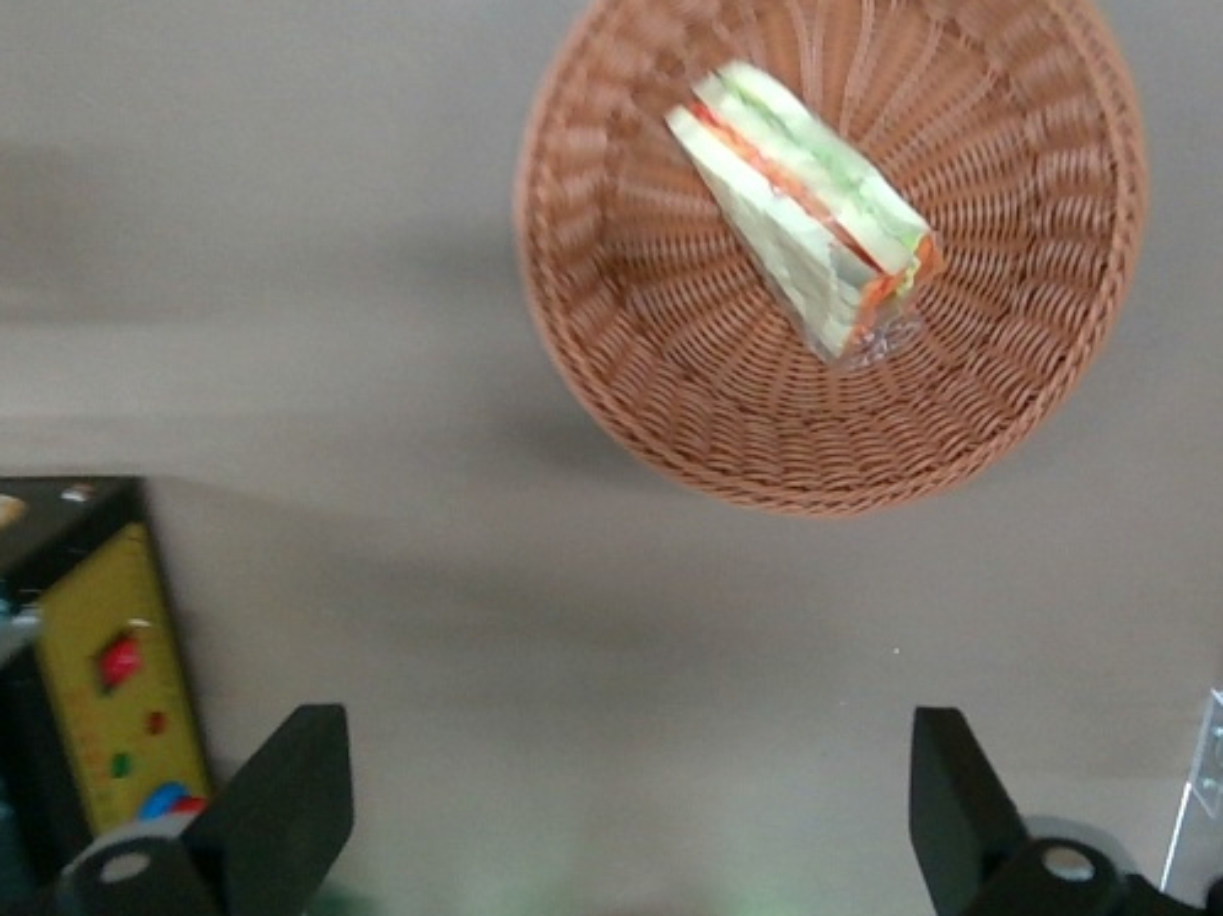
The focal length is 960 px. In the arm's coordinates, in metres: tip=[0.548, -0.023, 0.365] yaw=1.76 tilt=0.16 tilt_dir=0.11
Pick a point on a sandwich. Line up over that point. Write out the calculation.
Sandwich: pixel (846, 254)
Going straight down, the gripper lands at: (689, 302)
Offset right in the picture ≈ 0.065 m
Offset up in the picture ≈ 0.042 m
Picture right, in the arm's axes = (cos(yaw), sin(yaw)) = (cos(1.76), sin(1.76)) = (-0.188, 0.982)
Picture up, in the arm's axes = (-sin(yaw), cos(yaw)) = (-0.982, -0.188)
Move = offset right · picture right + offset up · picture up = 0.065 · (-0.188, 0.982) + 0.042 · (-0.982, -0.188) = (-0.053, 0.056) m
Target = tip + move = (0.548, -0.023) + (-0.053, 0.056) = (0.495, 0.033) m
Distance to move = √((-0.053)² + 0.056²) = 0.077 m
Already lined up (within 0.02 m)? 0.077 ≥ 0.02, so no
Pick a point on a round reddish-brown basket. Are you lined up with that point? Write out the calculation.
Round reddish-brown basket: pixel (917, 20)
Going straight down, the gripper lands at: (689, 302)
Offset right in the picture ≈ 0.109 m
Offset up in the picture ≈ 0.135 m
Picture right, in the arm's axes = (cos(yaw), sin(yaw)) = (cos(1.76), sin(1.76)) = (-0.188, 0.982)
Picture up, in the arm's axes = (-sin(yaw), cos(yaw)) = (-0.982, -0.188)
Move = offset right · picture right + offset up · picture up = 0.109 · (-0.188, 0.982) + 0.135 · (-0.982, -0.188) = (-0.153, 0.082) m
Target = tip + move = (0.548, -0.023) + (-0.153, 0.082) = (0.395, 0.059) m
Distance to move = √((-0.153)² + 0.082²) = 0.174 m
Lined up (within 0.02 m)? 0.174 ≥ 0.02, so no
